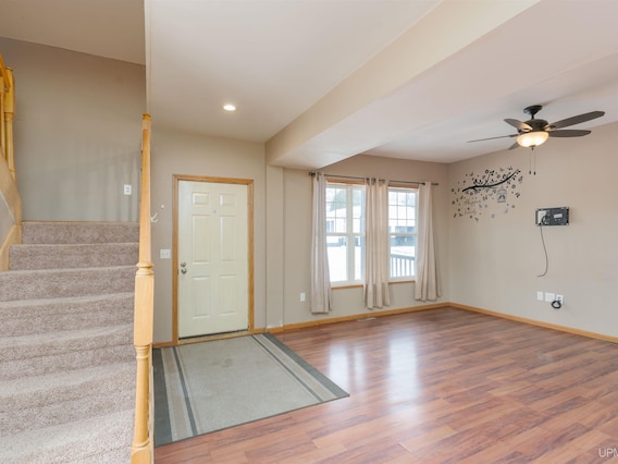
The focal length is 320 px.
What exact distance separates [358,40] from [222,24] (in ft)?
2.87

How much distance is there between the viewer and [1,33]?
3.38 m

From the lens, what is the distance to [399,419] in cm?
232

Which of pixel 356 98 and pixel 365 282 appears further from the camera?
pixel 365 282

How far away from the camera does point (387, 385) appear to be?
113 inches

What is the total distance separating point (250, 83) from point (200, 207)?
6.43ft

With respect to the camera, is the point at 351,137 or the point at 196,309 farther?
the point at 196,309

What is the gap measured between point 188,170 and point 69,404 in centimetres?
287

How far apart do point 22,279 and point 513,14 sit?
331 centimetres

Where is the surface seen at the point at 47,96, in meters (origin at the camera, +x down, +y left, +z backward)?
(-1.53, 2.95, -3.64)

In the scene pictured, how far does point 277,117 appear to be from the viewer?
11.4 ft

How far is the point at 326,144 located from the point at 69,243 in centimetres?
266

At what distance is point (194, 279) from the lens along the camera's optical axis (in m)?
4.12

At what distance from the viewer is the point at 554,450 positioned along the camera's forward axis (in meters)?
1.97

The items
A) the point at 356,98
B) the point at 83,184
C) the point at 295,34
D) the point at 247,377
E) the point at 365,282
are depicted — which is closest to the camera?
the point at 295,34

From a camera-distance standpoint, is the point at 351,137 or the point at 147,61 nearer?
the point at 147,61

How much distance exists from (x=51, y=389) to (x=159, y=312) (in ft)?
7.21

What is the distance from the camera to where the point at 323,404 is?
2.55 metres

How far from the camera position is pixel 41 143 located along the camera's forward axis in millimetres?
3603

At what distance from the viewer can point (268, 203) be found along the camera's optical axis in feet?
14.7

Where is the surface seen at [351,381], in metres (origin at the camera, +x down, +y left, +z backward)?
(1.38, -0.40, -2.94)

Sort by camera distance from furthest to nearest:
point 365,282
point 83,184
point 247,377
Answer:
point 365,282 → point 83,184 → point 247,377

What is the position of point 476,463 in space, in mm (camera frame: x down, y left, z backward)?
(1365, -986, -1868)
